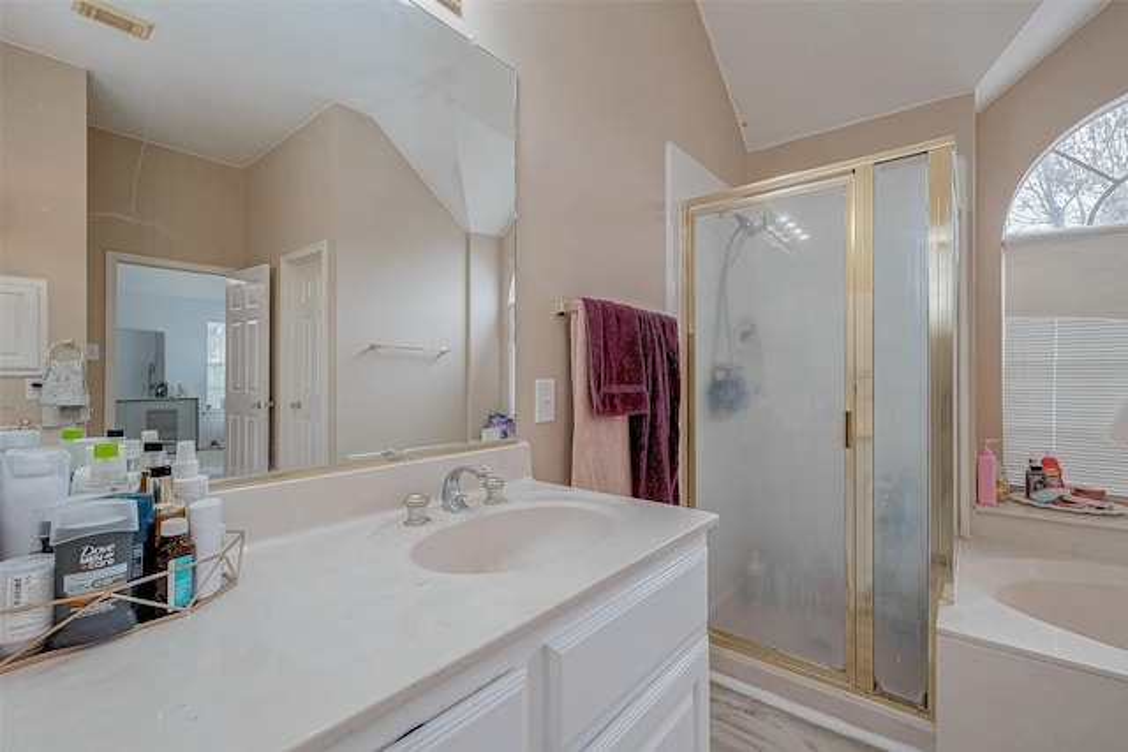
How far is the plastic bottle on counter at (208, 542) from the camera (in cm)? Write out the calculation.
Opposite edges: (202, 498), (211, 594)
Real size ≈ 12.0 cm
Size in pixels = √((211 - 202)² + (594 - 498)²) = 96 px
Focal length ≈ 510 px
Distance = focal length · real size / size in pixels = 510 · 12.0 / 96 = 63.8 cm
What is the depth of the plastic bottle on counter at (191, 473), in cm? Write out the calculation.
Opposite edges: (178, 441), (200, 499)
Real size ≈ 8.2 cm
Size in pixels = √((200 - 178)² + (499 - 441)²) = 62 px
Distance = focal length · real size / size in pixels = 510 · 8.2 / 62 = 67.5 cm
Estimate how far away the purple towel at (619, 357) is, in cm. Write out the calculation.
Opposite edges: (607, 300), (621, 416)
Real size ≈ 33.5 cm
Size in pixels = √((621 - 607)² + (416 - 300)²) = 117 px
Distance = focal length · real size / size in pixels = 510 · 33.5 / 117 = 146.0 cm
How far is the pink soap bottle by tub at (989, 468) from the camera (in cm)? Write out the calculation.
Opposite edges: (987, 439), (987, 506)
Real size ≈ 27.9 cm
Size in pixels = 506 - 439 = 67 px
Distance = focal length · real size / size in pixels = 510 · 27.9 / 67 = 212.4 cm
